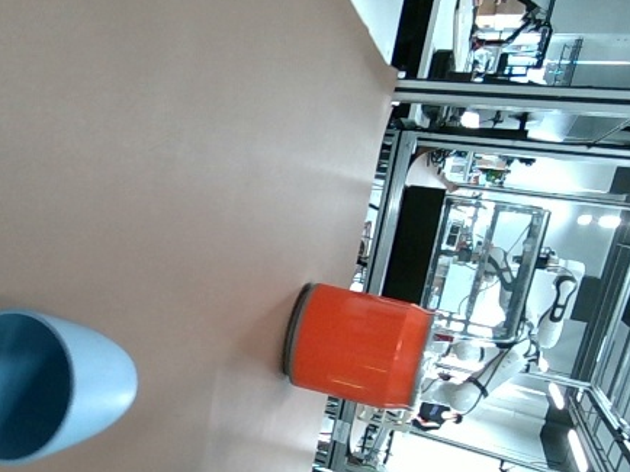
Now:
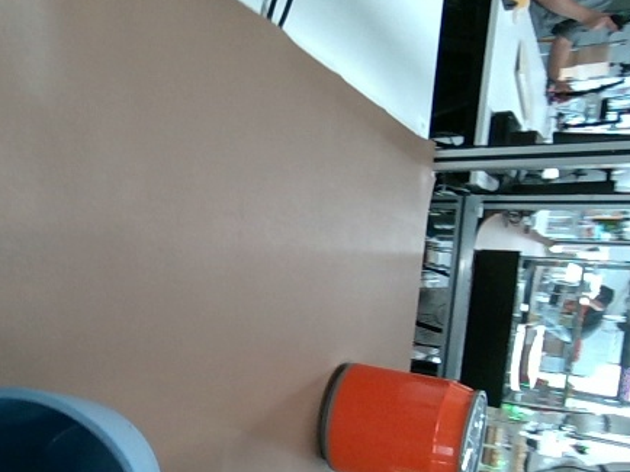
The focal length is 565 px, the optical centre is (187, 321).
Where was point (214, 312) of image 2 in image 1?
[226, 220]
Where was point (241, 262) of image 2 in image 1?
[251, 171]
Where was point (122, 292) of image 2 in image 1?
[162, 189]
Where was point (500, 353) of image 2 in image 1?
[417, 285]
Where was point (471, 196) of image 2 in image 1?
[407, 132]
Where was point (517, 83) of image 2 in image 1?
[455, 23]
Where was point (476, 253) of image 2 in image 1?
[406, 189]
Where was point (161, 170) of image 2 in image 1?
[204, 60]
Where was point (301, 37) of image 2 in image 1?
out of view
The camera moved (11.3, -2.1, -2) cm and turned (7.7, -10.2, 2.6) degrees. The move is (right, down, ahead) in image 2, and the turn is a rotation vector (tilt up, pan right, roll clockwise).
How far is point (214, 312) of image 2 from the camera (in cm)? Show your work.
Same point in image 1: (226, 220)
Lens distortion: small
Without the rotation = (226, 220) rotated by (-7.7, 10.2, -2.6) degrees = (325, 291)
Parallax in x = 325 − 214 = 111 px
Pixels from centre = 325 − 187 = 138 px
Depth = (focal length × move right − pixels from centre × move ahead) / parallax = (565 × 11.3 − 138 × (-2)) / 111 = (6384.5 − (-276)) / 111 = 6660.5 / 111 = 60.0 cm
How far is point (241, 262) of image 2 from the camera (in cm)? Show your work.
Same point in image 1: (251, 171)
Lens distortion: small
Without the rotation = (251, 171) rotated by (-7.7, 10.2, -2.6) degrees = (348, 241)
Parallax in x = 348 − 241 = 107 px
Pixels from centre = 348 − 187 = 161 px
Depth = (focal length × move right − pixels from centre × move ahead) / parallax = (565 × 11.3 − 161 × (-2)) / 107 = (6384.5 − (-322)) / 107 = 6706.5 / 107 = 62.7 cm
